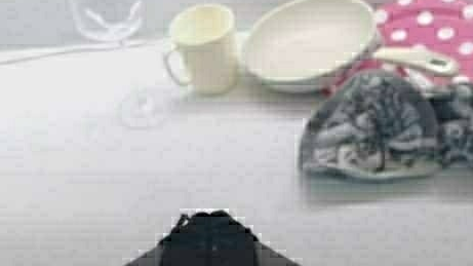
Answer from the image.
[request] Can you estimate how far the cream mug at <202, 31> is from the pink dotted plate at <464, 29> in cm?
[reply] 29.1
[request] how wide the cream mug at <202, 31> is in cm?
[reply] 7.2
[request] What's the range from the camera to the cream mug at <202, 31> in cm?
[reply] 74.8
